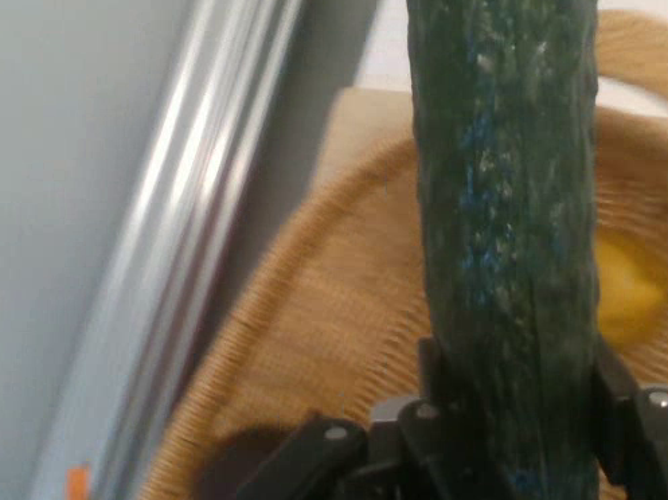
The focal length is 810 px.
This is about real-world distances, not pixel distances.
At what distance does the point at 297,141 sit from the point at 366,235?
252mm

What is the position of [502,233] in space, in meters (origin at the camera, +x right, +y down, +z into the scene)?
(0.030, -0.003, 0.145)

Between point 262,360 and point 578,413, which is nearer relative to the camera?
point 578,413

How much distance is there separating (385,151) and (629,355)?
0.465ft

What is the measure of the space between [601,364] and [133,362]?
1.674 ft

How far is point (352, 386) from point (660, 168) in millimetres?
194

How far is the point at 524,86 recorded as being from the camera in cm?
13.9

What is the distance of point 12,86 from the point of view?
0.569 metres

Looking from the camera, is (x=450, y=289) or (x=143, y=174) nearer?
(x=450, y=289)

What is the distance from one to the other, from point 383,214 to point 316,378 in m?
0.097

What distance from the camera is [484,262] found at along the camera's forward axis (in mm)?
148

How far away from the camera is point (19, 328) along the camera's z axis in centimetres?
61.6

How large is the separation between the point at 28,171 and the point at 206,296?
6.28 inches

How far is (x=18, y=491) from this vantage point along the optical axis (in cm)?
65.0

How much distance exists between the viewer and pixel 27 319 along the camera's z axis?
0.619 meters

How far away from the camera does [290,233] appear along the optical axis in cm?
38.9

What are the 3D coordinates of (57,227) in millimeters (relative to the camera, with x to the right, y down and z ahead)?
(-205, -17, 617)

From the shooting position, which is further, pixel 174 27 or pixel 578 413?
pixel 174 27

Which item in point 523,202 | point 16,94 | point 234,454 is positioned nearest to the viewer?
point 523,202

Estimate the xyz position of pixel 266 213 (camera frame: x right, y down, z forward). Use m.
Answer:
(-0.054, -0.030, 0.655)

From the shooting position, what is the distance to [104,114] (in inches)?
24.41

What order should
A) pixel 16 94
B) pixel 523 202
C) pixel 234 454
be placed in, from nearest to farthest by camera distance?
1. pixel 523 202
2. pixel 234 454
3. pixel 16 94

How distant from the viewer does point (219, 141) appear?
628mm
